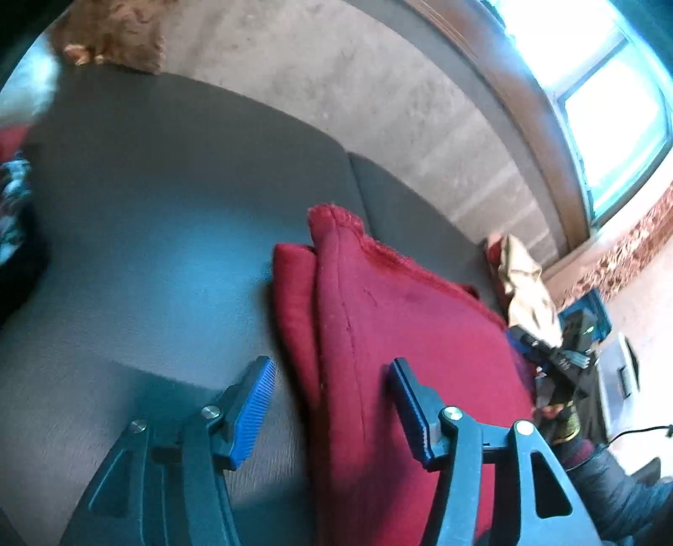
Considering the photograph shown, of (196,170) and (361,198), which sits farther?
(361,198)

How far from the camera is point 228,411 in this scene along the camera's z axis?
0.076 meters

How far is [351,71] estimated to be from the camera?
0.309m

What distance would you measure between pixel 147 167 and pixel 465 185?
60.0cm

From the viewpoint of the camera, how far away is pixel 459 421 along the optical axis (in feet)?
0.229

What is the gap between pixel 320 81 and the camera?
32.3 cm

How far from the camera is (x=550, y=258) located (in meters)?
0.743

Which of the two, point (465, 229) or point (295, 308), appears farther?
point (465, 229)

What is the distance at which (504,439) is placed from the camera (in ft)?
0.208

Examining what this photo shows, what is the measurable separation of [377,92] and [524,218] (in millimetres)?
571

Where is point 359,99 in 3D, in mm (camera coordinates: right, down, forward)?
(48, -332, 354)

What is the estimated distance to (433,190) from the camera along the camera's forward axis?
52.0 centimetres

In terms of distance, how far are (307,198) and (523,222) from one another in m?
0.692

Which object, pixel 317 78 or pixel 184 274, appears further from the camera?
pixel 317 78

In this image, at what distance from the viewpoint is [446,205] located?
21.88 inches

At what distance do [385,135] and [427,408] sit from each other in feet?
1.564

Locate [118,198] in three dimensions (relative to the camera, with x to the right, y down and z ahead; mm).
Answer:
(-168, -74, 143)
